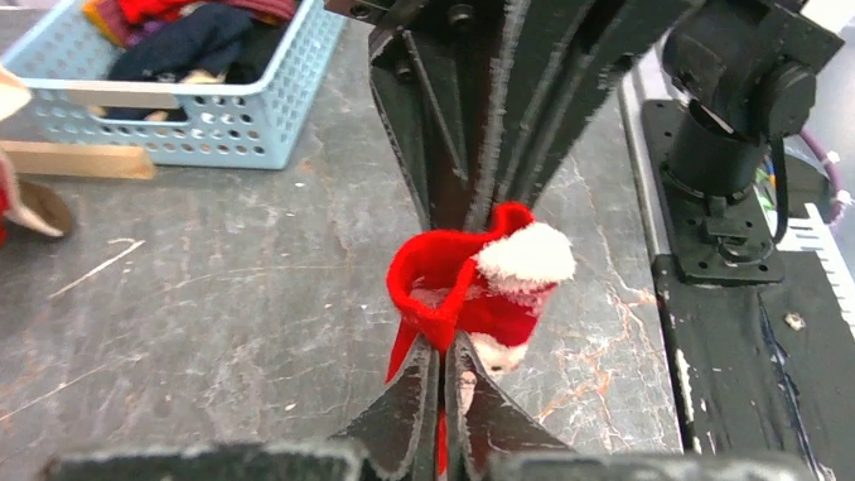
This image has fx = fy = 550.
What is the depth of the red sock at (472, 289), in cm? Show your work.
Real size ≈ 4.2 cm
Opposite edges: (393, 298), (561, 281)
Size in the image = √((561 − 393)² + (298 − 281)²) = 169 px
Depth = focal length × real size ÷ size in the image = 550 × 4.2 ÷ 169 = 13.7 cm
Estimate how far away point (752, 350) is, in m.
0.336
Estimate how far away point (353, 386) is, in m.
0.327
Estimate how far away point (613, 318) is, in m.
0.354
